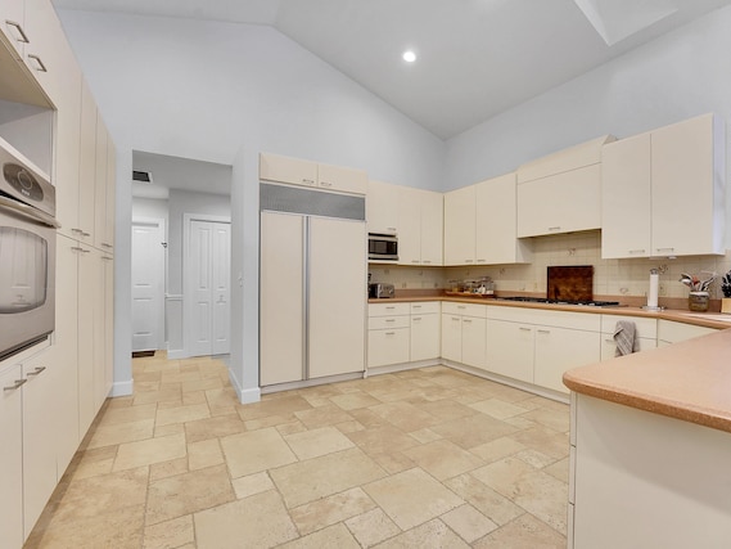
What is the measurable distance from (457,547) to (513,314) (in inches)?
96.0

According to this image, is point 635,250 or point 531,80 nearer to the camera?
point 635,250

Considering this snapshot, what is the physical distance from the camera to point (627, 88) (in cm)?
322

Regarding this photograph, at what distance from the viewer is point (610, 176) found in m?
3.00

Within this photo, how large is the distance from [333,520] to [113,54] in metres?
4.33

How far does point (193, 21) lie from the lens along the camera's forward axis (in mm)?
3690

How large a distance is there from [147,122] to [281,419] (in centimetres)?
313

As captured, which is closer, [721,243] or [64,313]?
[64,313]

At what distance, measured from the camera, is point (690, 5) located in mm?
2729

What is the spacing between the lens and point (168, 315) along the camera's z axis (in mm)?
4936

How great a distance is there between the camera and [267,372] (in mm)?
3294

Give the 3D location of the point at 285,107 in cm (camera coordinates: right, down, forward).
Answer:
(-94, -197, 414)

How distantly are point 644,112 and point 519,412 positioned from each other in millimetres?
2878

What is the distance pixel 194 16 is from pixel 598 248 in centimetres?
476

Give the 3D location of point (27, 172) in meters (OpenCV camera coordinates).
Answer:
(-1.27, -0.38, 1.33)

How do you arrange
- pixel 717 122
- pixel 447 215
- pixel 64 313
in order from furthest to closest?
pixel 447 215 > pixel 717 122 > pixel 64 313

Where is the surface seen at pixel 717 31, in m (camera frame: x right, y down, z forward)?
(2.73, -1.88, 2.67)

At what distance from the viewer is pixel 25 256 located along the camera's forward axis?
1312 millimetres

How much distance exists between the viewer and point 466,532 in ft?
5.02

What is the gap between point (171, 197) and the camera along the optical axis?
4970 mm

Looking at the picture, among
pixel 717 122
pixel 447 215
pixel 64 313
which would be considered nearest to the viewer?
pixel 64 313

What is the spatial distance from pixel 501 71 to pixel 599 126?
3.88 feet

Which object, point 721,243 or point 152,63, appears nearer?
point 721,243
